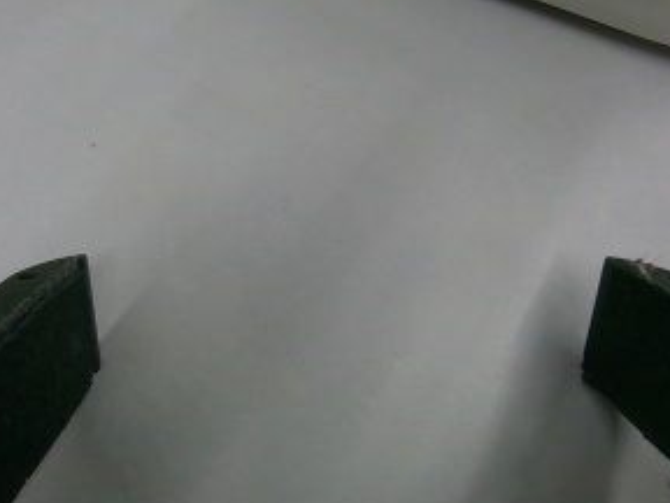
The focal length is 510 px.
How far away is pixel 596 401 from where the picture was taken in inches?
4.04

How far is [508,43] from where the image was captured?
0.140m

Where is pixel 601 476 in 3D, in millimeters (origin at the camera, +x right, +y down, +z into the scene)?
(49, 41, 97)

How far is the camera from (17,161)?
0.114m

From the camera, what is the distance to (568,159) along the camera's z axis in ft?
0.412

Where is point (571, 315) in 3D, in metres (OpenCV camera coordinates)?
(0.049, 0.013, 0.110)

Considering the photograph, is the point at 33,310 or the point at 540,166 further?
the point at 540,166

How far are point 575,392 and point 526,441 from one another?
0.048ft

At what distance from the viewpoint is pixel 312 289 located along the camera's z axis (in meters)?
0.107

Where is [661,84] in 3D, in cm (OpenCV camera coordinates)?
(8.5, -4.4, 13.7)

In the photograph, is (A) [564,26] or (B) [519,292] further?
(A) [564,26]

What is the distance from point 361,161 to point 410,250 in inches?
0.98

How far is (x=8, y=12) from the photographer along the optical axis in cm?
13.2

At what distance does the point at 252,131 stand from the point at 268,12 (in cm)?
4.1

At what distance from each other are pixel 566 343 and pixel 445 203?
3.8 cm

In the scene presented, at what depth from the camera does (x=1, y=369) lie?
58 millimetres

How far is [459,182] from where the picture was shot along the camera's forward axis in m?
0.120

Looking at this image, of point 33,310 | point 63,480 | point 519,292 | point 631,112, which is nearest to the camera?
point 33,310

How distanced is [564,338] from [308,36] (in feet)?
0.321

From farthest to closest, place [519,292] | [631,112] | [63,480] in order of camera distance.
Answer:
1. [631,112]
2. [519,292]
3. [63,480]

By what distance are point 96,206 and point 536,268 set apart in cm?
9.9

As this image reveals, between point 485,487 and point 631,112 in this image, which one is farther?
point 631,112

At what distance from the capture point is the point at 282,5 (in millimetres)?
139
